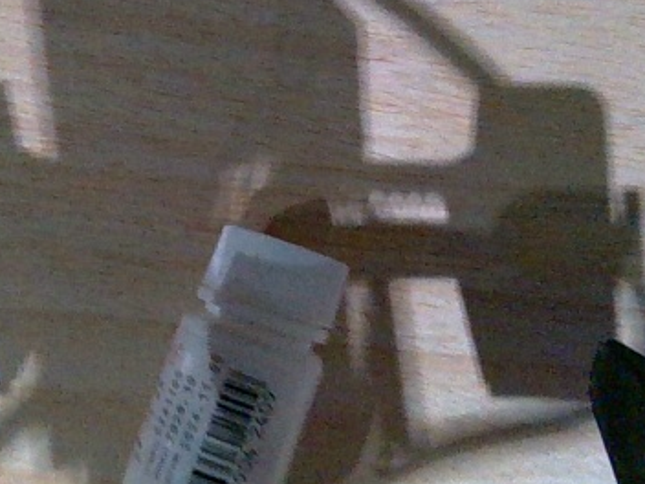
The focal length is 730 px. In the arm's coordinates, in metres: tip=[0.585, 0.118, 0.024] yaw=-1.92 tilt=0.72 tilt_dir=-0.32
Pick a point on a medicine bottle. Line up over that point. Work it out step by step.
Medicine bottle: pixel (235, 398)
Going straight down, the gripper lands at: (279, 365)
Gap right in the picture: about -0.008 m
Gap up in the picture: about -0.005 m
Picture right, in the arm's axes = (cos(yaw), sin(yaw)) = (cos(-1.92), sin(-1.92)) = (-0.342, -0.940)
Picture up, in the arm's axes = (-sin(yaw), cos(yaw)) = (0.940, -0.342)
Move = gap right * picture right + gap up * picture up = -0.008 * (-0.342, -0.940) + (-0.005) * (0.940, -0.342) = (-0.002, 0.009) m
New position = tip + move = (0.585, 0.118) + (-0.002, 0.009) = (0.583, 0.127) m
Length of the move = sqrt((-0.002)^2 + 0.009^2) = 0.009 m
Lined up before the move (within 0.02 m)? 0.009 < 0.02, so yes
